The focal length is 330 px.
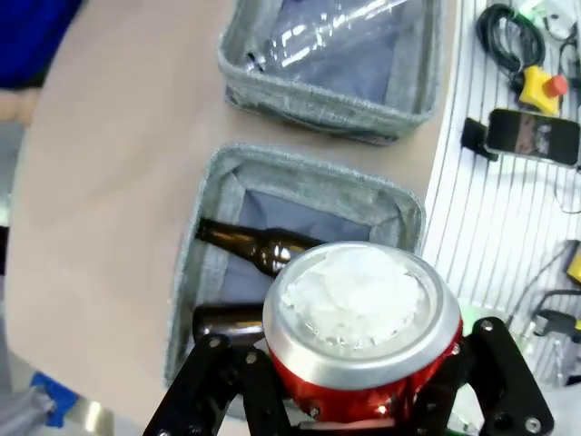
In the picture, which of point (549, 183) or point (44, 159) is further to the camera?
point (549, 183)

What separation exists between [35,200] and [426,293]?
529mm

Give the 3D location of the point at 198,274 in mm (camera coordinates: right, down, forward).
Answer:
(-107, 60, 370)

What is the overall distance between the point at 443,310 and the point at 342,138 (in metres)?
0.32

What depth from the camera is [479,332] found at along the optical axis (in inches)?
3.93

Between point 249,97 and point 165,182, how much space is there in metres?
0.15

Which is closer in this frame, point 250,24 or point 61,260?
point 250,24

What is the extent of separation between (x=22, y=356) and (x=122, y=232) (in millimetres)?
337

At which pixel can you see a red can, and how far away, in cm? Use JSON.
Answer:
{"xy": [362, 330], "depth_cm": 9.1}

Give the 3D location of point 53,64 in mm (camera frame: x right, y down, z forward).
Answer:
(-387, -259, 392)

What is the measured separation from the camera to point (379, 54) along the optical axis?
36.9 centimetres

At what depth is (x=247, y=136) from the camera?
38.6 cm

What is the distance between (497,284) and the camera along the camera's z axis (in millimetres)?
514

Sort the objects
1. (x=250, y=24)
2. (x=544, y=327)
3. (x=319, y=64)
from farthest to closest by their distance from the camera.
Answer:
(x=544, y=327) → (x=319, y=64) → (x=250, y=24)

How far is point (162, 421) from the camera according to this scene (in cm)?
7.9

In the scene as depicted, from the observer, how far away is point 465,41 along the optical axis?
0.51 meters

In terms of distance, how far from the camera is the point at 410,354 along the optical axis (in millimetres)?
85

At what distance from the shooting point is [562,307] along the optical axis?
50.3 centimetres
